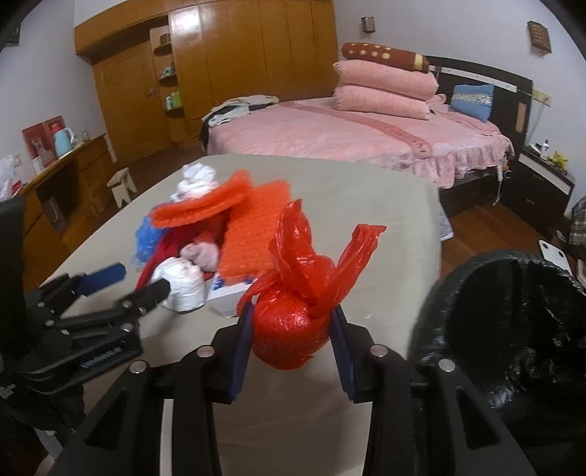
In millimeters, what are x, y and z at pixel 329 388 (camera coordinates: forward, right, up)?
(142, 27, -108)

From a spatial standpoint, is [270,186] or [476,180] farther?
[476,180]

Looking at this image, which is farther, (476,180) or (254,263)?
(476,180)

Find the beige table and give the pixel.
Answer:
(367, 223)

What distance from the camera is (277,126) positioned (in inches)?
38.11

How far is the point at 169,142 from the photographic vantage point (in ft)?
9.932

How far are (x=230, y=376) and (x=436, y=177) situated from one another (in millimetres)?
1042

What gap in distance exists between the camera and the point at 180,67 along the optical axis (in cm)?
208.8

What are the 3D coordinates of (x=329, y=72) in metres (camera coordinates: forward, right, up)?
(2.868, 0.547, 2.520)

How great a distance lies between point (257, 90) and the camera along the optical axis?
2698 mm

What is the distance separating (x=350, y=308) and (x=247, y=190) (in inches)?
5.46

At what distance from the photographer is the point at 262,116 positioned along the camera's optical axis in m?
1.264

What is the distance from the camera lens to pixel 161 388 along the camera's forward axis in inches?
2.30

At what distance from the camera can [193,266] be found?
211 millimetres

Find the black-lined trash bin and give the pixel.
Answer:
(519, 322)

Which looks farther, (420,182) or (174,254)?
(420,182)

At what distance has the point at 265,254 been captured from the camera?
17.2cm

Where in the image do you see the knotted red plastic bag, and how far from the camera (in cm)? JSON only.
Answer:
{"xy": [288, 330], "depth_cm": 10.4}

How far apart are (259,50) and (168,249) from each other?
330.8 centimetres

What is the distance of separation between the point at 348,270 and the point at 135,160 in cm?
397.1
